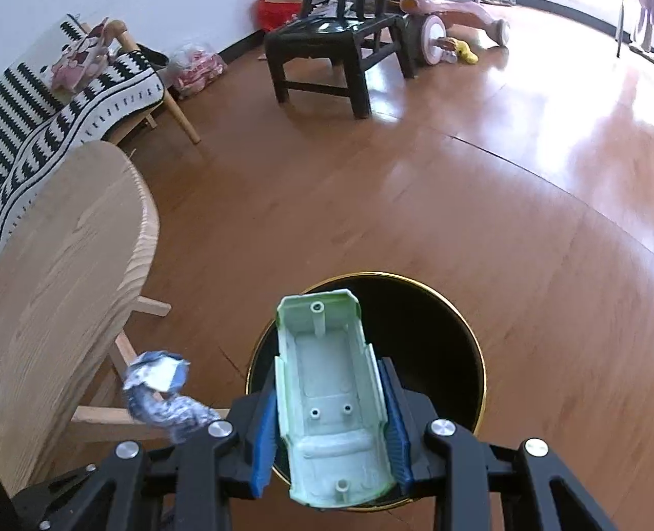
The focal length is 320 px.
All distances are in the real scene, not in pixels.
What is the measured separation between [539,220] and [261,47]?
1918 millimetres

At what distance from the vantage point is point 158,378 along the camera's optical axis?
0.119 metres

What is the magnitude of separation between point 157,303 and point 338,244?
0.459m

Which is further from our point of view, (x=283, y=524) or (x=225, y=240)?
(x=225, y=240)

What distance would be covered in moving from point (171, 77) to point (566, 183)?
1848 mm

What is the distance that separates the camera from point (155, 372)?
119 mm

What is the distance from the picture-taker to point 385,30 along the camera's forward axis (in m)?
0.837

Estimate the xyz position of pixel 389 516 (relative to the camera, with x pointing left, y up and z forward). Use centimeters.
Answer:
(-10.2, -40.8, 38.4)

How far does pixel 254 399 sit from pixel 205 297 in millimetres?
672

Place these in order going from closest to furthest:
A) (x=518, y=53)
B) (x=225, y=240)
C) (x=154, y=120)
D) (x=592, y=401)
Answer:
(x=592, y=401), (x=225, y=240), (x=518, y=53), (x=154, y=120)

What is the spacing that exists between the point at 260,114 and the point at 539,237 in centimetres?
102.3

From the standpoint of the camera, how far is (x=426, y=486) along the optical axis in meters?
0.058

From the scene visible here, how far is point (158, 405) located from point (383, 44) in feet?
3.647

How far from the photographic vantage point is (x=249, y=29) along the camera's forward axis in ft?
5.150

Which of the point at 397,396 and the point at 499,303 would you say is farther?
the point at 499,303

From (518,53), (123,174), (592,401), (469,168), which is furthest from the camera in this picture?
(518,53)

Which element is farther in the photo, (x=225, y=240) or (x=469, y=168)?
(x=225, y=240)

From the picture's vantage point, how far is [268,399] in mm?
90

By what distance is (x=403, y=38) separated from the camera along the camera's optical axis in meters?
0.837

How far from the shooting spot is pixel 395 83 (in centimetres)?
98.8

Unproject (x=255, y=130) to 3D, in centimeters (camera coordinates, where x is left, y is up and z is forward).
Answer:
(25.5, 48.4, 103.2)

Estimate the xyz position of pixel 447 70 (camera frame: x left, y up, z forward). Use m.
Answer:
(-0.453, 0.760, 0.977)

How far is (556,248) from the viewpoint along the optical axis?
53.8cm
